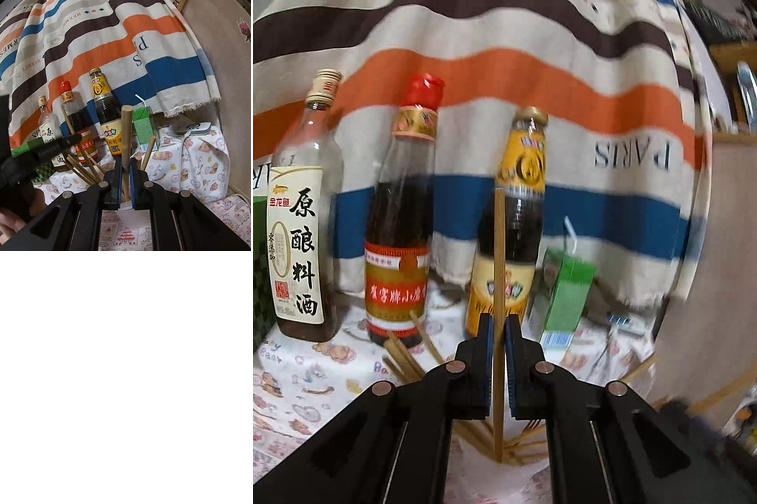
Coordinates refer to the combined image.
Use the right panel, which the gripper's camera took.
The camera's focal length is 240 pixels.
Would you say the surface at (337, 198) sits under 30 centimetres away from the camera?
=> yes
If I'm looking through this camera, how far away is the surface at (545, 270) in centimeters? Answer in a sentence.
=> Looking through the camera, the surface at (545, 270) is about 28.5 centimetres away.
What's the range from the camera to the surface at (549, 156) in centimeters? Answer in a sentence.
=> The surface at (549, 156) has a depth from the camera of 24.9 centimetres.
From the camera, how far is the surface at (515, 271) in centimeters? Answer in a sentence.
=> The estimated depth of the surface at (515, 271) from the camera is 21.4 centimetres.
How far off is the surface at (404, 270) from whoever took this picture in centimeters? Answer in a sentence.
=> The range from the camera to the surface at (404, 270) is 18.6 centimetres.
